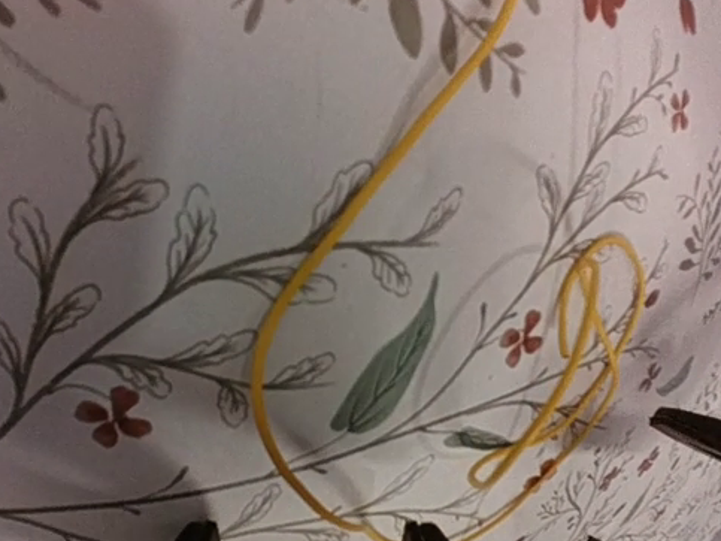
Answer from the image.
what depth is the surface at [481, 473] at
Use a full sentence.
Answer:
The surface at [481, 473] is at a depth of 128 millimeters.
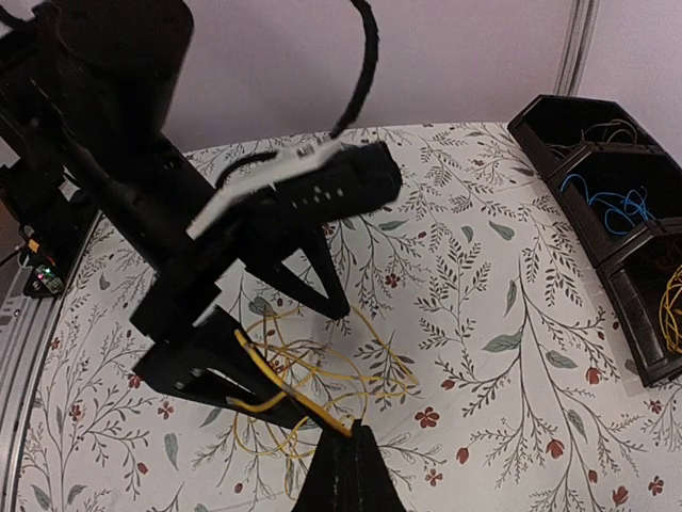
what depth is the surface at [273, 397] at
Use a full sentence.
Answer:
The surface at [273, 397] is at a depth of 158 millimeters.
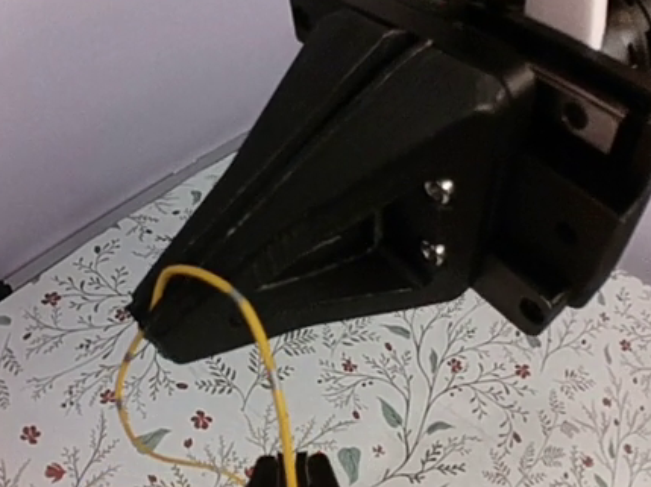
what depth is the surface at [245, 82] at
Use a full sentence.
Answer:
The surface at [245, 82] is at a depth of 699 millimeters.
